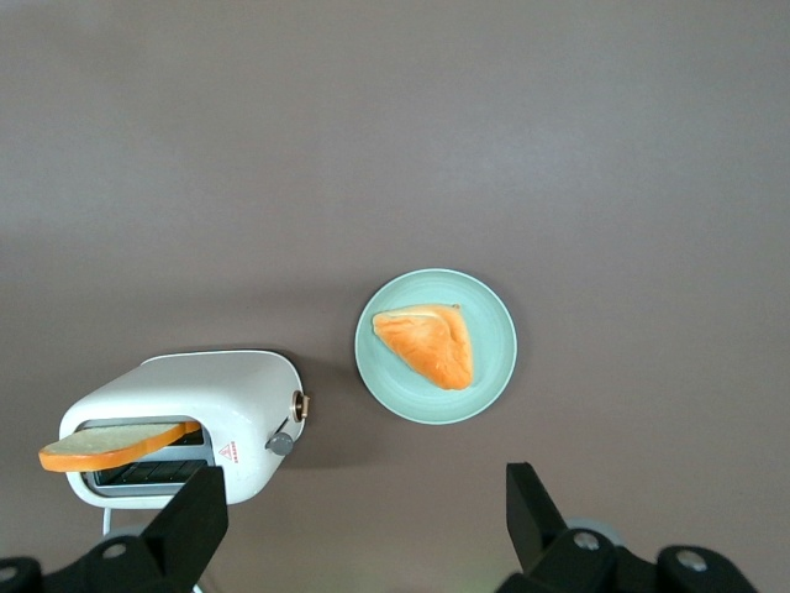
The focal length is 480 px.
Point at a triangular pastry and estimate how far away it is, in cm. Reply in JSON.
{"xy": [427, 345], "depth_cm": 56.7}
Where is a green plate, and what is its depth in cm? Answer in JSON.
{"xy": [494, 371], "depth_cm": 60.1}
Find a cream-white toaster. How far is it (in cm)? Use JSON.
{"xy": [185, 403], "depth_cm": 48.0}
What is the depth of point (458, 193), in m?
0.579
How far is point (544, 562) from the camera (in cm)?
9.0
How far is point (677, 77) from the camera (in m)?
0.540
